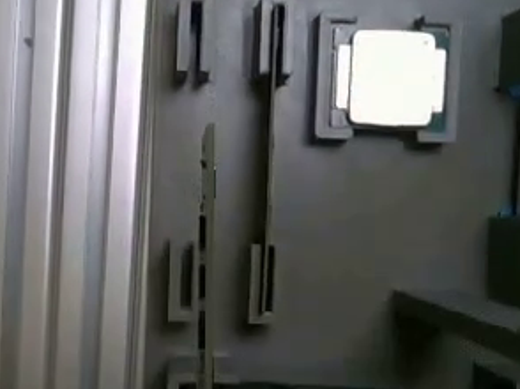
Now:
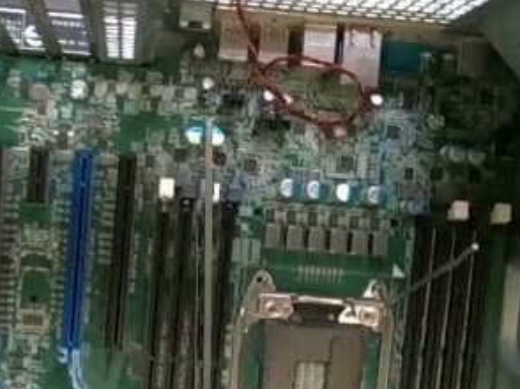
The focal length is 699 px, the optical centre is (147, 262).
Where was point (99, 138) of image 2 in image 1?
out of view
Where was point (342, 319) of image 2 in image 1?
out of view
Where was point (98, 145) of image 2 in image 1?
out of view
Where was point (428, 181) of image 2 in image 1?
out of view
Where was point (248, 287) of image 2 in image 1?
out of view
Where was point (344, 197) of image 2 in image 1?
out of view
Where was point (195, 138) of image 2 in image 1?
out of view
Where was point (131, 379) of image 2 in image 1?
out of view
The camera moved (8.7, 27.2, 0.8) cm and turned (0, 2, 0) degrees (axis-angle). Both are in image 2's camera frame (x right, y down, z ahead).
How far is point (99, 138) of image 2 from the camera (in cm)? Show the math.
Same point in image 1: out of view, so can't triangulate
Estimated depth ~ 33.0 cm
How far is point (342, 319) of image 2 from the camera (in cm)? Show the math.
Same point in image 1: out of view, so can't triangulate
Estimated depth ~ 33.7 cm
